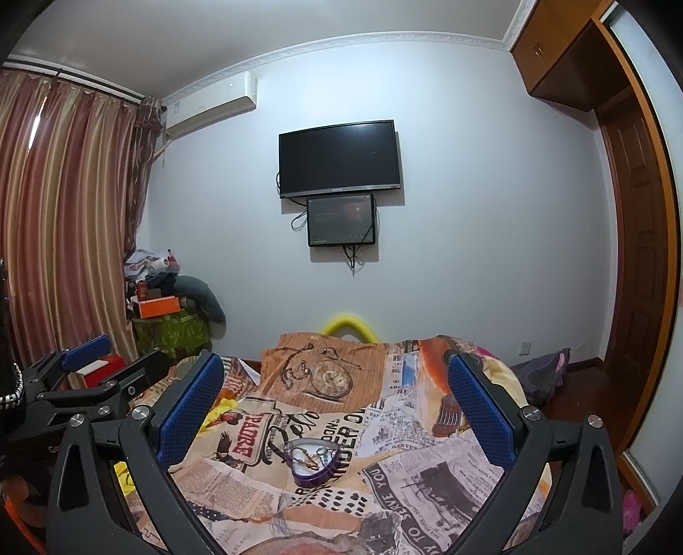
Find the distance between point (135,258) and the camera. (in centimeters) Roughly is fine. about 166 centimeters
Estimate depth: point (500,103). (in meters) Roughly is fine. about 1.28 meters
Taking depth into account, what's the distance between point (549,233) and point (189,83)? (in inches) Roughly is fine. about 120 inches
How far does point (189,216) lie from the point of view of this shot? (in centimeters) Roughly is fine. about 179 centimeters
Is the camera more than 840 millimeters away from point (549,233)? yes
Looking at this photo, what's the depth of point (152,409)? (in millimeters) about 69 millimeters
